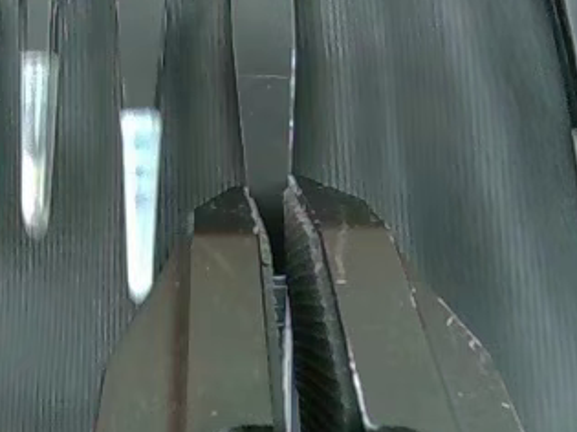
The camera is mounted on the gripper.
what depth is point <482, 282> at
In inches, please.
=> 4 in.
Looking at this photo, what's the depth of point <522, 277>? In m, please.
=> 0.11 m.
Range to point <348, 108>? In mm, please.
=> 110 mm.
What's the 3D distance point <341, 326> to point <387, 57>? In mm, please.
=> 55 mm.
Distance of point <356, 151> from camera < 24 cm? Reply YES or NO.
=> YES.
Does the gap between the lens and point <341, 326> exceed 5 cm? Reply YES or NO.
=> YES.
